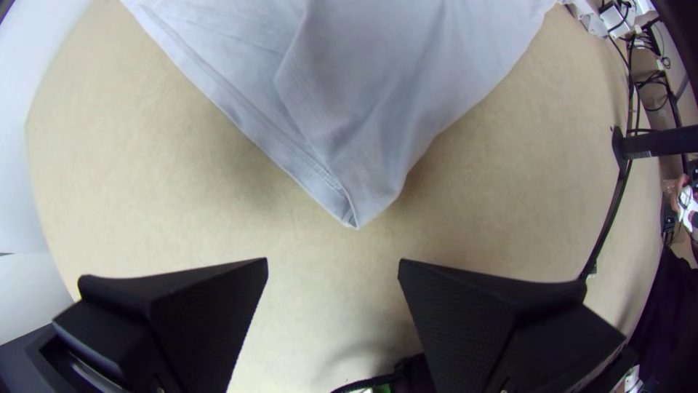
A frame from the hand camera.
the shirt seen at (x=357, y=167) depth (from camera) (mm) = 150
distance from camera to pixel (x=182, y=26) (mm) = 155
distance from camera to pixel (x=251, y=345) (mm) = 154
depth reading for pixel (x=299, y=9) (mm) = 152
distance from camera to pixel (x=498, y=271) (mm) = 150
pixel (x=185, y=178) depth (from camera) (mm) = 155
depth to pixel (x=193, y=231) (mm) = 155
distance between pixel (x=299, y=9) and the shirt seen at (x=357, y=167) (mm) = 134
